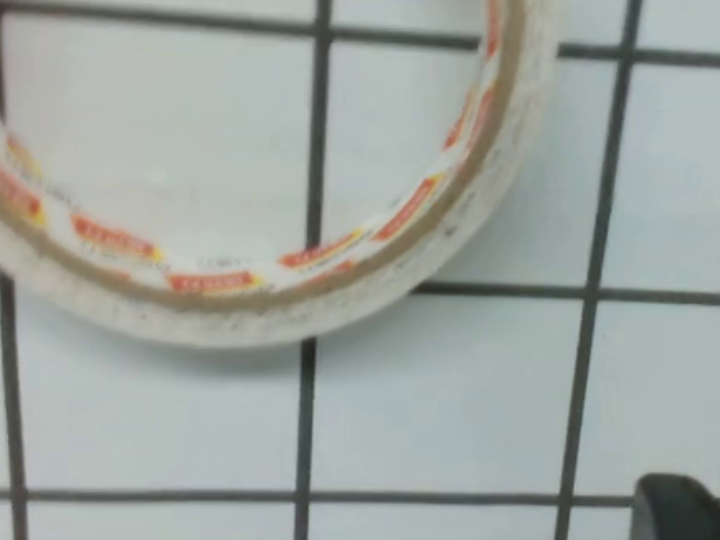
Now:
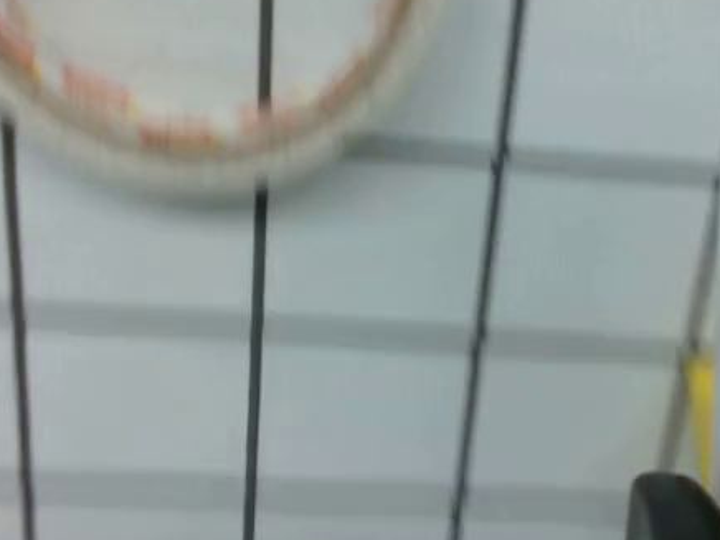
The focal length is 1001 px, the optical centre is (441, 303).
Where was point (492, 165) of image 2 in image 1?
[586, 293]
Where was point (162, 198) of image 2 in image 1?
[187, 346]
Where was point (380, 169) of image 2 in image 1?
[448, 301]
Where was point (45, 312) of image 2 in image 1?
[45, 488]
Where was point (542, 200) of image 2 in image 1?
[642, 331]
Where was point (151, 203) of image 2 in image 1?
[173, 353]
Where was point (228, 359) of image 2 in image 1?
[266, 534]
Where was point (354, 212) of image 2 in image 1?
[417, 353]
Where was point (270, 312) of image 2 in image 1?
[317, 482]
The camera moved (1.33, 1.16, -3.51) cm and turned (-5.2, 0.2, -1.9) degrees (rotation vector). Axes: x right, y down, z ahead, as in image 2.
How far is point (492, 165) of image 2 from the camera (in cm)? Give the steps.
Match in image 1: (586, 293)
Lens distortion: small
Corrected for the turn = (586, 293) rotated by (5.2, -0.2, 1.9) degrees = (585, 207)
Disparity in x = 585 − 492 = 93 px
Pixels from centre = 585 − 441 = 144 px
Depth = (focal length × move right − pixels from centre × move ahead) / disparity = (1001 × 1.33 − 144 × (-3.51)) / 93 = (1331.33 − (-505.44)) / 93 = 1836.77 / 93 = 19.8 cm
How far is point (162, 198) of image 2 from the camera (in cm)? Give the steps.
Match in image 1: (187, 346)
Lens distortion: small
Corrected for the turn = (187, 346) rotated by (5.2, -0.2, 1.9) degrees = (183, 247)
Disparity in y = 247 − 198 = 49 px
Pixels from centre = 247 − 303 = -56 px
Depth = (focal length × move down − pixels from centre × move ahead) / disparity = (1001 × 1.16 − (-56) × (-3.51)) / 49 = (1161.16 − 196.56) / 49 = 964.6 / 49 = 19.7 cm
